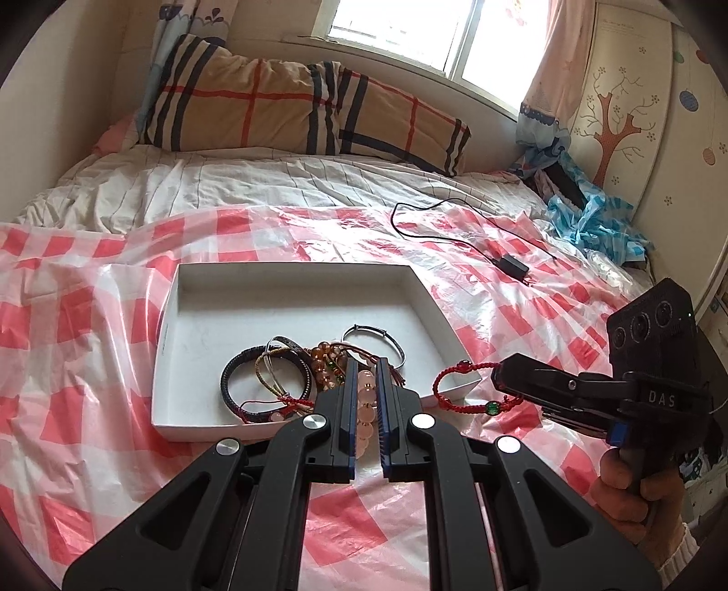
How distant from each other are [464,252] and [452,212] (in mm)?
155

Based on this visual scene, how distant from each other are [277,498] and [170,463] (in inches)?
6.80

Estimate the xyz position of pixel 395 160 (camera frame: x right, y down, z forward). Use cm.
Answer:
(11.8, -47.6, 90.1)

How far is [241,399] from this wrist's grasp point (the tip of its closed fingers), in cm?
13.5

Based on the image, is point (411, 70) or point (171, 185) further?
point (411, 70)

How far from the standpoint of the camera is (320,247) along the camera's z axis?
16.27 inches

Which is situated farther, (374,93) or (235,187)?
(374,93)

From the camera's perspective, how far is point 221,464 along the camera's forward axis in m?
0.058

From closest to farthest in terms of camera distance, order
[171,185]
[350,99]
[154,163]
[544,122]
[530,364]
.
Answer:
[530,364]
[171,185]
[154,163]
[350,99]
[544,122]

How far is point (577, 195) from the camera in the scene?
1.022 meters

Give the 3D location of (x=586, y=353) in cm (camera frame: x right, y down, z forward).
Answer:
(36.7, 9.4, 34.3)

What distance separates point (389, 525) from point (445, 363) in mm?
189

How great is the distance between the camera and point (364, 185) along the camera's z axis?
2.330 feet

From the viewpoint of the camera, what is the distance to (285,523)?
1.65 inches

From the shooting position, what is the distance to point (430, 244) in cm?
53.1

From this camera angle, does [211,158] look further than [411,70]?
No

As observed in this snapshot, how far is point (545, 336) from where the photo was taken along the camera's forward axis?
355mm

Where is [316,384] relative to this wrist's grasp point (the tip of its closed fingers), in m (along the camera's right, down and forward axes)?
(-0.039, 0.042, 0.103)

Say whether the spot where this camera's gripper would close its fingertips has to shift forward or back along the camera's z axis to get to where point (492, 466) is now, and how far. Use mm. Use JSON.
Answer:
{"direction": "back", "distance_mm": 69}

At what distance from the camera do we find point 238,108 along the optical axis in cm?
61.5

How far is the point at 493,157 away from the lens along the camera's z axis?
1.170m

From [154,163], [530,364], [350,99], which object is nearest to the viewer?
[530,364]

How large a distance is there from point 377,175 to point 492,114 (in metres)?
0.837

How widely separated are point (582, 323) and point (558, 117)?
1201 millimetres

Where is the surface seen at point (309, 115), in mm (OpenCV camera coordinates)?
(-161, -551, 718)

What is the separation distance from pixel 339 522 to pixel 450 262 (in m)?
0.395

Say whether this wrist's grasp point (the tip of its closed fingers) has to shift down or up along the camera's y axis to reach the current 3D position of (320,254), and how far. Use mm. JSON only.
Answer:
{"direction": "up", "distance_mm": 94}
